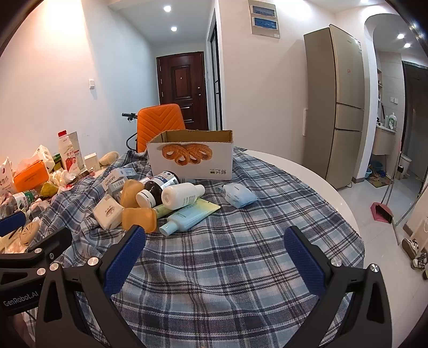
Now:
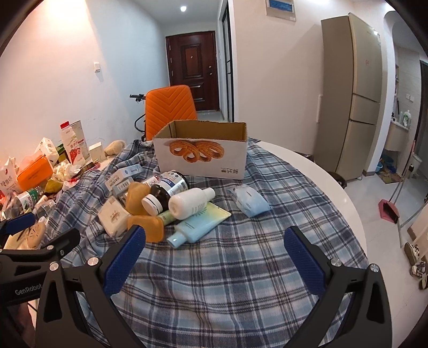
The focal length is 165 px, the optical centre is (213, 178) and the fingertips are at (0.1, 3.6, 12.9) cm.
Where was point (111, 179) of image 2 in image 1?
[107, 179]
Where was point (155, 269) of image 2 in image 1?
[147, 254]
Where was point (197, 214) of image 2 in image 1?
[188, 206]
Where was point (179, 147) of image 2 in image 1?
[171, 151]
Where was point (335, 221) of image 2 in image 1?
[322, 209]
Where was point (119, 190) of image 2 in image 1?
[114, 188]
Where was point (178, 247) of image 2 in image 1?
[170, 234]
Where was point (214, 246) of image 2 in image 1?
[205, 233]
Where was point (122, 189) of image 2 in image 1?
[117, 187]
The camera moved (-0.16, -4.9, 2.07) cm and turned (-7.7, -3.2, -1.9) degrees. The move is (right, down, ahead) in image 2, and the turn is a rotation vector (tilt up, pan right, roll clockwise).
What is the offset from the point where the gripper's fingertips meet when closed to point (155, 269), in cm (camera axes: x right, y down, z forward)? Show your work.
Same point in image 1: (147, 254)
Lens distortion: too large to triangulate
Depth ≈ 18.4 cm
Right of the camera ≈ -7.7 cm
Down from the camera ≈ 12.0 cm
From the fingertips = (right, down, depth) − fingertips = (-7.7, 12.0, 18.4) − (0.1, 3.6, 12.9) = (-7.8, 8.4, 5.5) cm
Would closing now pinch that exact spot? no
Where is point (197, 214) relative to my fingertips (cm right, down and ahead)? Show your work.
Same point in image 1: (188, 206)
Lens distortion: small
Without the rotation = (188, 206) rotated by (7.7, 3.2, 1.9) degrees = (197, 183)
Shift in y = 183 − 214 = -31 px
Pixels from centre = 183 − 178 = 5 px
Depth = (focal length × move down − pixels from centre × move ahead) / shift = (165 × (-4.9) − 5 × 2.07) / (-31) = (-808.5 − 10.35) / (-31) = -818.85 / (-31) = 26.4 cm
Right of the camera = (x − centre x) × depth / focal length = (197 − 213) × 26.4 / 165 = -2.6 cm
Down from the camera = (y − centre y) × depth / focal length = (214 − 178) × 26.4 / 165 = 5.8 cm
From the fingertips = (right, down, depth) − fingertips = (-2.6, 5.8, 26.4) − (0.1, 3.6, 12.9) = (-2.7, 2.2, 13.5) cm
Would closing now pinch that exact spot? no
